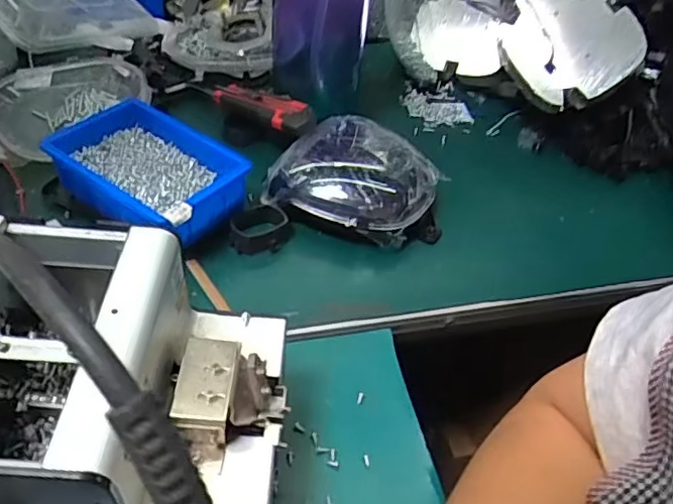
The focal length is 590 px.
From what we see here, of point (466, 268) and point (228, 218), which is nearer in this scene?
point (228, 218)

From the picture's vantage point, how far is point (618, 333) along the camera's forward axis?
0.350 m

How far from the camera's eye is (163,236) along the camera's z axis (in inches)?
11.26

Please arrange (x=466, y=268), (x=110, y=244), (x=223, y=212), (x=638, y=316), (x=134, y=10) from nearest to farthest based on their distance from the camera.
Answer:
(x=110, y=244) < (x=638, y=316) < (x=223, y=212) < (x=466, y=268) < (x=134, y=10)

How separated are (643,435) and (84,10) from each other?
0.625m

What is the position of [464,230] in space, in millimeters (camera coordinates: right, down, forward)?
(117, -20, 539)

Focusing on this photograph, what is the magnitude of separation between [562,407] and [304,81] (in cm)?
45.7

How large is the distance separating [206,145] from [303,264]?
0.431 ft

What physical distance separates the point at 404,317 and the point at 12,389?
26.9 cm

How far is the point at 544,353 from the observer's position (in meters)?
0.823

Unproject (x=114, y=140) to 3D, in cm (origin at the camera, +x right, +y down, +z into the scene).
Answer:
(-19.5, -9.8, 51.3)

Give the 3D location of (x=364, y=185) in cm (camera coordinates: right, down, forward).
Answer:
(2.4, -5.7, 50.7)

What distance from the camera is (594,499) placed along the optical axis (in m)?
0.288

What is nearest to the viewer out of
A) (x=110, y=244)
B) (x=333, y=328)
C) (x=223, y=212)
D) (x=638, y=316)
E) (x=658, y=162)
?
(x=110, y=244)

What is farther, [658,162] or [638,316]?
[658,162]

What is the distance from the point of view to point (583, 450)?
0.319m

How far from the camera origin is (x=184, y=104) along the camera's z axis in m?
0.624

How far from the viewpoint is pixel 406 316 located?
454mm

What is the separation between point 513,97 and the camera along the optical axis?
0.694 meters

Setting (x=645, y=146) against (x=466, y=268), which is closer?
(x=466, y=268)

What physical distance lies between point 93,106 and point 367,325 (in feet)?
1.221

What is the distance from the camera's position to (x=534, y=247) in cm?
56.1

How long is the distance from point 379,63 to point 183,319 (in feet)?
1.639
